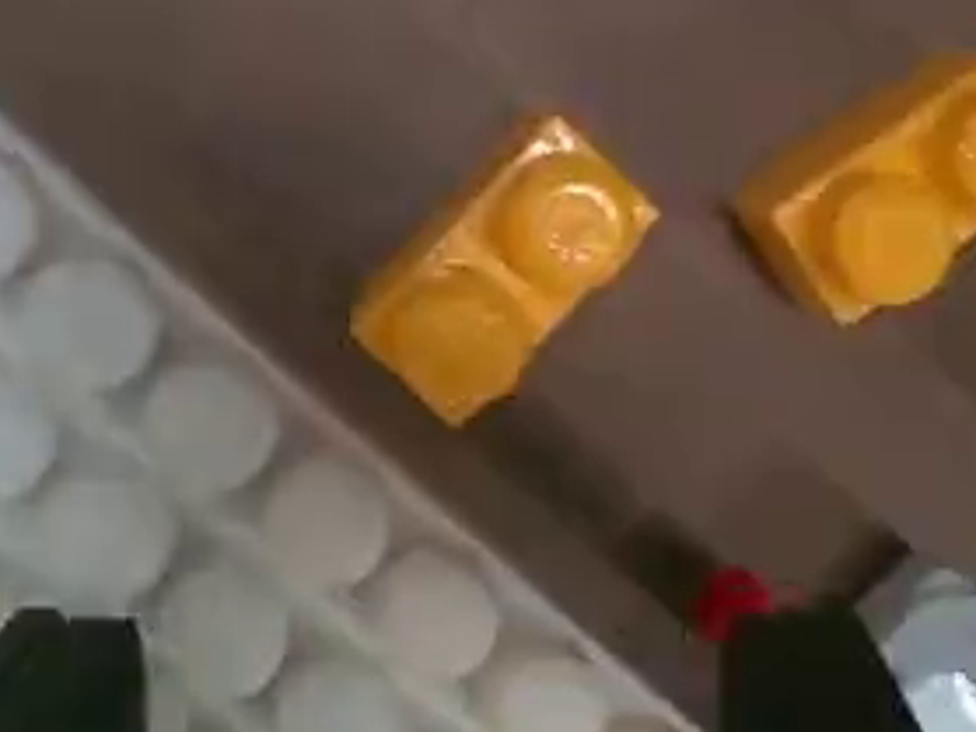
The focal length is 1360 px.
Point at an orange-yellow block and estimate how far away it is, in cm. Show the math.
Pixel: (460, 313)
Edge pixels: (399, 376), (609, 161)
Apparent span = sqrt((609 - 399)^2 + (376 - 161)^2) = 301 px
Real span ≈ 5.9 cm
Distance = focal length * real span / apparent span = 1360 * 5.9 / 301 = 26.7 cm
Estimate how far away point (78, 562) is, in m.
0.27
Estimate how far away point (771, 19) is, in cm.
32.0
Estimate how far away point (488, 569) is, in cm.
29.7
